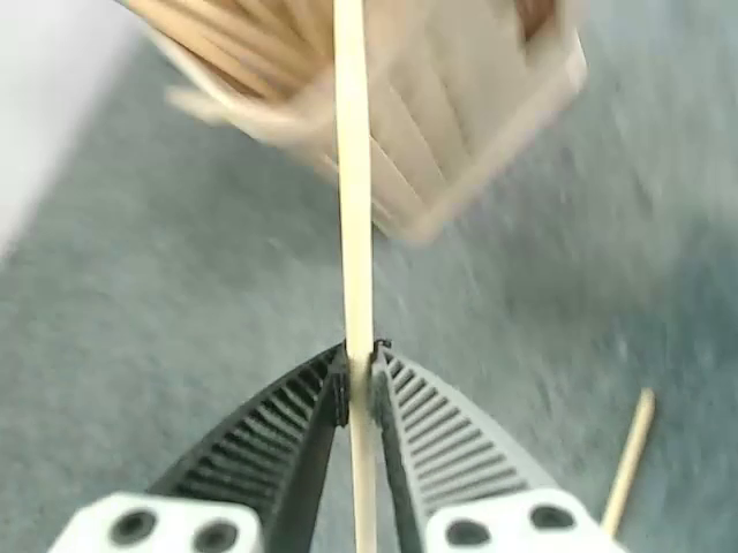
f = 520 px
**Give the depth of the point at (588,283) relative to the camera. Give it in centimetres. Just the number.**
25.8

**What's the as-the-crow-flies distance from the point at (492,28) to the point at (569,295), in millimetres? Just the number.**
132

